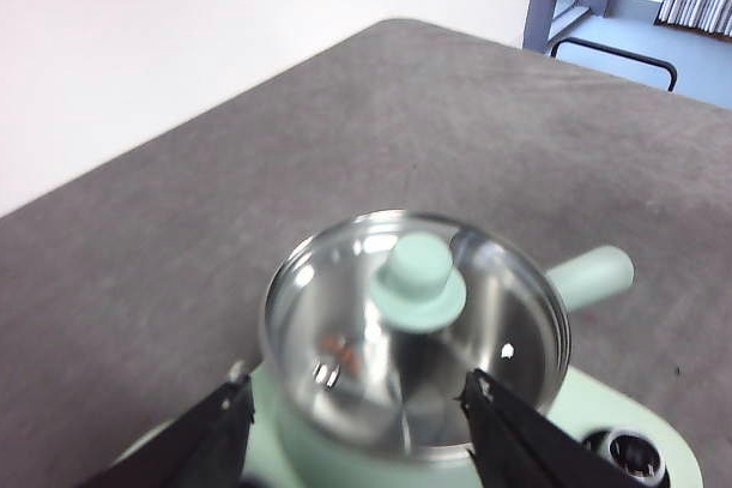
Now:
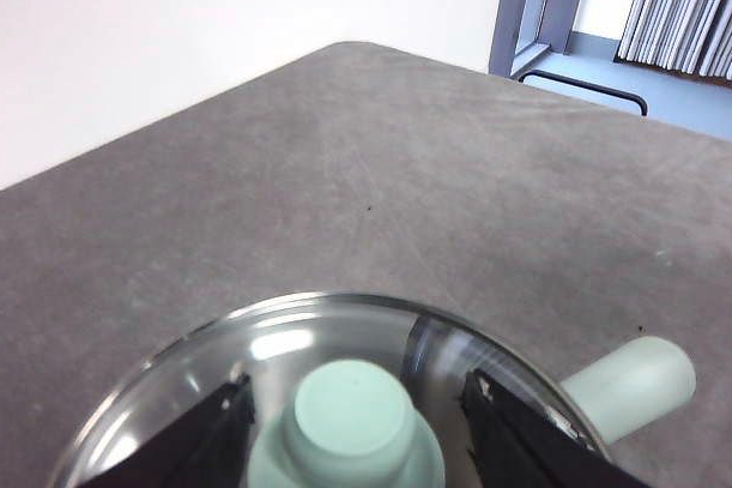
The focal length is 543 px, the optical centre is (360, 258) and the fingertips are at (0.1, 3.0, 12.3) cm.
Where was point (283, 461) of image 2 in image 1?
[387, 282]
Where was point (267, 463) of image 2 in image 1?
[377, 285]
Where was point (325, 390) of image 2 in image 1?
[409, 245]
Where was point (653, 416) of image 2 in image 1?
[601, 295]
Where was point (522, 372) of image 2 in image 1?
[516, 258]
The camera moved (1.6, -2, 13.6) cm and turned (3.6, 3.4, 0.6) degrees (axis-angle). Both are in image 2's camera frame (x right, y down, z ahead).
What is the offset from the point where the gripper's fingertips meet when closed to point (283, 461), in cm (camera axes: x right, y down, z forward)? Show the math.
Match in image 1: (387, 282)
Lens distortion: small
Without the rotation = (387, 282) rotated by (-3.6, -3.4, -0.6) degrees = (355, 316)
Shift in y = 316 - 461 = -145 px
Pixels from centre = 316 - 258 = 58 px
Depth = (focal length * move down - pixels from centre * move ahead) / shift = (543 * (-2) - 58 * 13.6) / (-145) = (-1086 - 788.8) / (-145) = -1874.8 / (-145) = 12.9 cm
Right of the camera = (x - centre x) * depth / focal length = (283 - 360) * 12.9 / 543 = -1.8 cm
Down from the camera = (y - centre y) * depth / focal length = (461 - 258) * 12.9 / 543 = 4.8 cm
Offset = (right, down, depth) - fingertips = (-1.8, 4.8, 12.9) - (0.1, 3.0, 12.3) = (-1.9, 1.8, 0.6) cm
Between the fingers? no
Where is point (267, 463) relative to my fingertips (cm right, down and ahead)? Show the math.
Match in image 1: (377, 285)
Lens distortion: small
Without the rotation = (377, 285) rotated by (-3.6, -3.4, -0.6) degrees = (345, 319)
Shift in y = 319 - 463 = -144 px
Pixels from centre = 319 - 258 = 61 px
Depth = (focal length * move down - pixels from centre * move ahead) / shift = (543 * (-2) - 61 * 13.6) / (-144) = (-1086 - 829.6) / (-144) = -1915.6 / (-144) = 13.3 cm
Right of the camera = (x - centre x) * depth / focal length = (267 - 360) * 13.3 / 543 = -2.3 cm
Down from the camera = (y - centre y) * depth / focal length = (463 - 258) * 13.3 / 543 = 5.0 cm
Offset = (right, down, depth) - fingertips = (-2.3, 5.0, 13.3) - (0.1, 3.0, 12.3) = (-2.4, 2.0, 1.0) cm
Between the fingers? no
